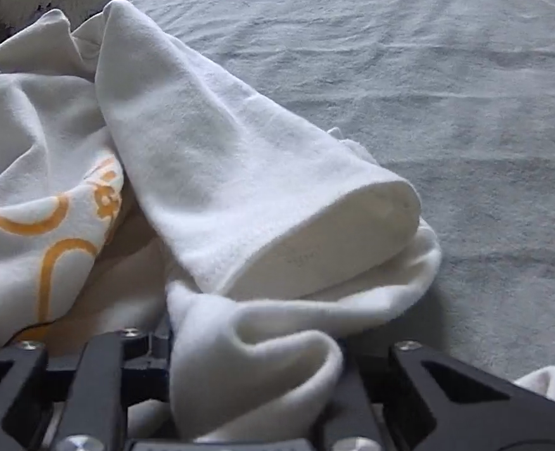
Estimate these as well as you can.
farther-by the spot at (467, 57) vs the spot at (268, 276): 0.16 m.
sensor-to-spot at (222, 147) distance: 0.17 m.
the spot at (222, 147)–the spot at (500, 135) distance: 0.15 m.
